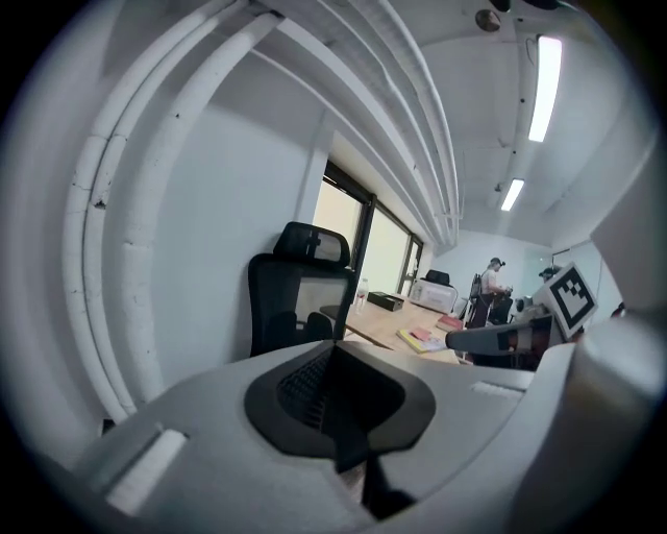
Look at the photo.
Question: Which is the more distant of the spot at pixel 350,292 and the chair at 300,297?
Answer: The spot at pixel 350,292.

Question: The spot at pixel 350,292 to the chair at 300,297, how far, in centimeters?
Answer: 26.7 centimeters.

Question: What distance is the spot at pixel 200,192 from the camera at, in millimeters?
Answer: 436 millimeters.

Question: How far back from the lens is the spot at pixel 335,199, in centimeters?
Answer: 133.6 centimeters.

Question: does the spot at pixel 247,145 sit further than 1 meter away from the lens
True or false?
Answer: False.

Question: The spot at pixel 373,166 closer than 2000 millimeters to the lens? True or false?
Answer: True.

